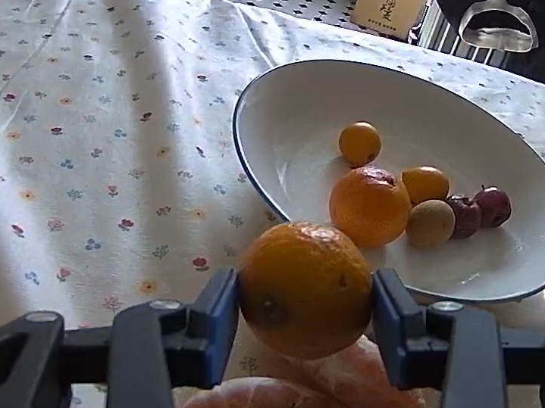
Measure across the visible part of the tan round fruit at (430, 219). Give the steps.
Physical size ≈ 2.6 cm
Edges: (430, 200), (430, 247)
Apparent size = 247 − 200 = 47 px
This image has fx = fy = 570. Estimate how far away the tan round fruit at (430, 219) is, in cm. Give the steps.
Depth = focal length × physical size ÷ apparent size = 570 × 2.6 ÷ 47 = 31.5 cm
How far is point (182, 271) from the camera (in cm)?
24.2
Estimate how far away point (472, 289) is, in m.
0.276
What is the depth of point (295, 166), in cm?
32.2
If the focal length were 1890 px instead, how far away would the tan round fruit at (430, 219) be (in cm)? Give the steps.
Depth = focal length × physical size ÷ apparent size = 1890 × 2.6 ÷ 47 = 104.6 cm
